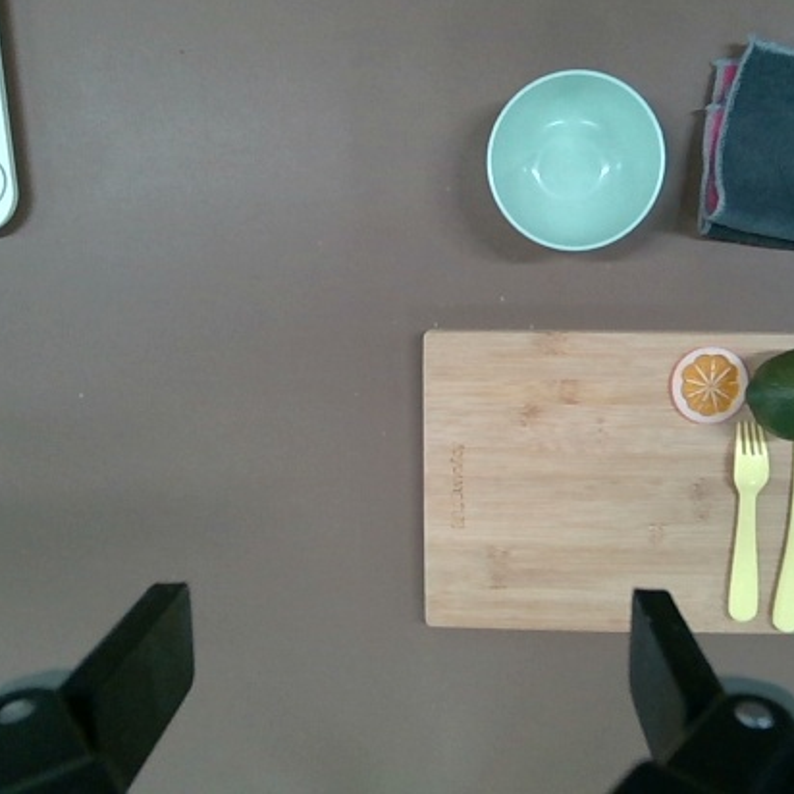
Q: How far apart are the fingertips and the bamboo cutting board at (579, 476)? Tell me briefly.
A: About 42.2 cm straight-line.
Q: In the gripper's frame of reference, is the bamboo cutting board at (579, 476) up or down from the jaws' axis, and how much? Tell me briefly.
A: Move 9.6 cm down.
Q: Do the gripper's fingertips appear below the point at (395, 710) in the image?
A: No.
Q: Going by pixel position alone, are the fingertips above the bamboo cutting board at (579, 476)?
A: No.
